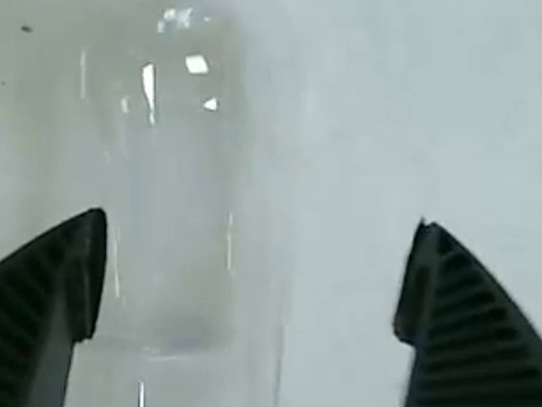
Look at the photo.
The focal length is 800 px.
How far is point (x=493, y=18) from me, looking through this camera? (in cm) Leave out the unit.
16.0
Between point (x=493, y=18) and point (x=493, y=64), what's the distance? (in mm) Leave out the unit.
9
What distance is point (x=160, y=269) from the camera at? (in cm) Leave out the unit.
17.6
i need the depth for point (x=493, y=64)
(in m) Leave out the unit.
0.164
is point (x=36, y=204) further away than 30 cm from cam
No
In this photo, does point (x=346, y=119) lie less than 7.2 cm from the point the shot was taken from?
No
